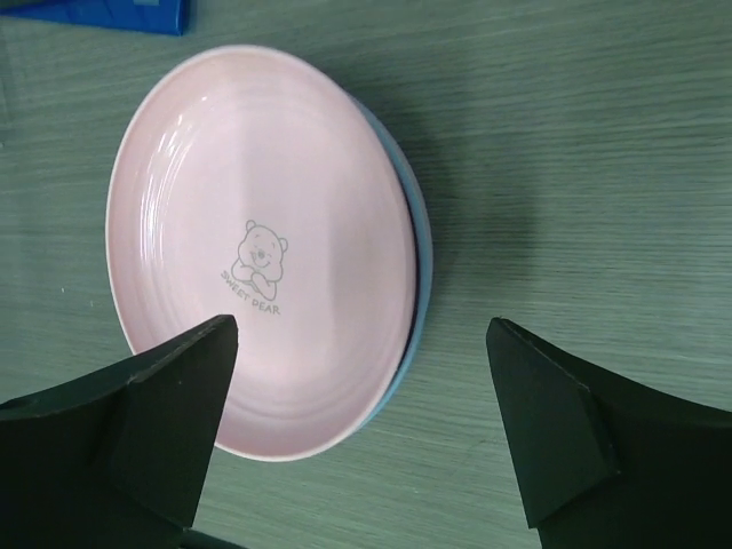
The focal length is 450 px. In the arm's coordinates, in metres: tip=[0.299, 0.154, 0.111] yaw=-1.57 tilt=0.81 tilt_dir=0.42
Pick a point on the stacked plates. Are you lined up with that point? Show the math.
Stacked plates: pixel (415, 263)
Spot straight below the gripper: (403, 301)
Offset right in the picture ≈ 0.004 m
Offset up in the picture ≈ 0.016 m
Picture right, in the arm's axes = (cos(yaw), sin(yaw)) = (cos(-1.57), sin(-1.57)) = (0.001, -1.000)
Picture up, in the arm's axes = (-sin(yaw), cos(yaw)) = (1.000, 0.001)
Move = offset right · picture right + offset up · picture up = 0.004 · (0.001, -1.000) + 0.016 · (1.000, 0.001) = (0.016, -0.004) m
New position = tip + move = (0.299, 0.154) + (0.016, -0.004) = (0.315, 0.150) m
Distance to move = √(0.016² + (-0.004)²) = 0.016 m
Lined up (within 0.02 m)? 0.016 < 0.02, so yes
